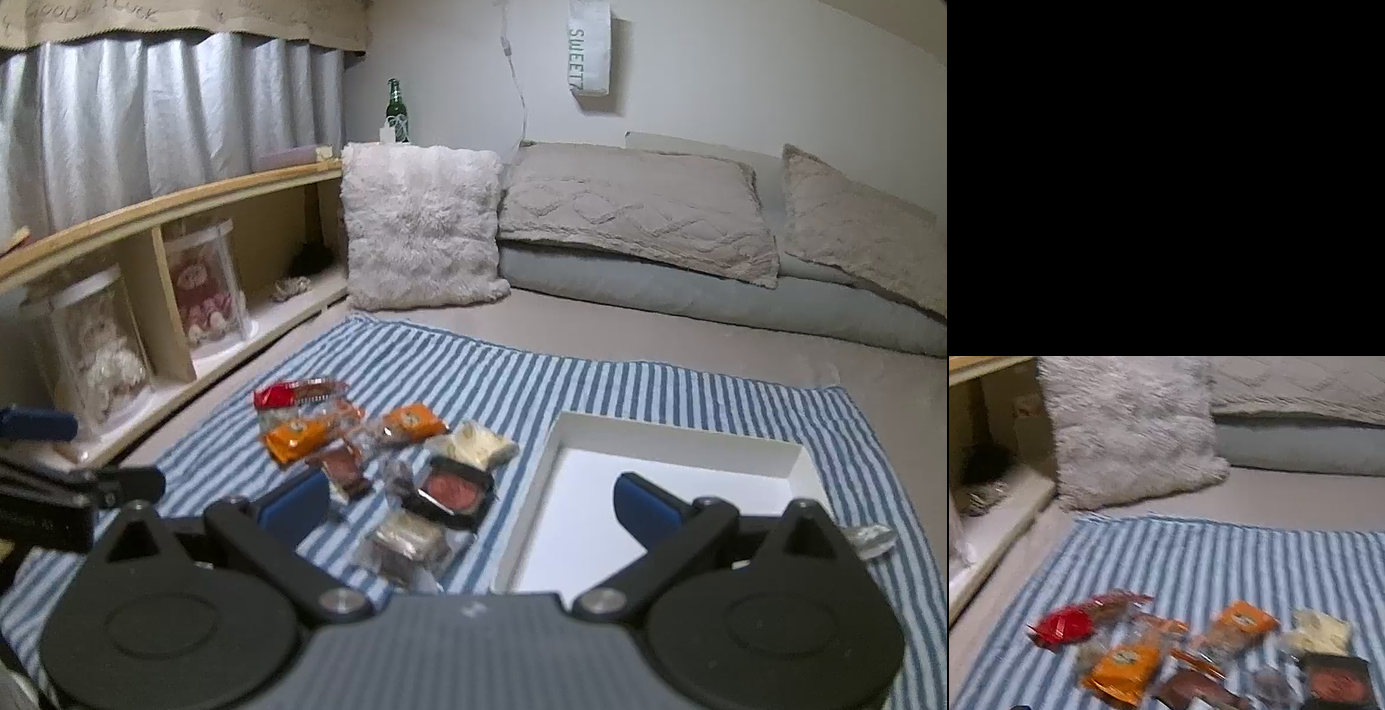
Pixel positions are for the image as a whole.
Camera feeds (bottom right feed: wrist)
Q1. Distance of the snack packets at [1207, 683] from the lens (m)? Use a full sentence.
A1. The camera sees the snack packets at [1207, 683] at a depth of 0.443 m.

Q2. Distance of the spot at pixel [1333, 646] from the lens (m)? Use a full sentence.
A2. The camera sees the spot at pixel [1333, 646] at a depth of 0.481 m.

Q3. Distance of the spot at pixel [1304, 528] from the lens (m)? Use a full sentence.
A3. The camera sees the spot at pixel [1304, 528] at a depth of 0.796 m.

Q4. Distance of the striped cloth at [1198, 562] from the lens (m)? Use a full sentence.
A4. The camera sees the striped cloth at [1198, 562] at a depth of 0.678 m.

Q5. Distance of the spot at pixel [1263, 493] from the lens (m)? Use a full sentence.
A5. The camera sees the spot at pixel [1263, 493] at a depth of 0.957 m.

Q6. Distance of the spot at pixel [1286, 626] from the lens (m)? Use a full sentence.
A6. The camera sees the spot at pixel [1286, 626] at a depth of 0.551 m.

